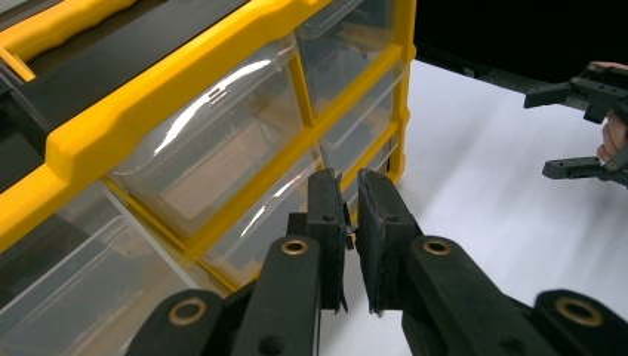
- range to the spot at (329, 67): 22.6 cm
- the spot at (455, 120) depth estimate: 50.0 cm
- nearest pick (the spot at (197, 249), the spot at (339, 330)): The spot at (197, 249)
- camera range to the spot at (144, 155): 13.8 cm
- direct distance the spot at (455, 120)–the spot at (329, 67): 34.5 cm
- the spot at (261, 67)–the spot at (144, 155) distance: 7.1 cm
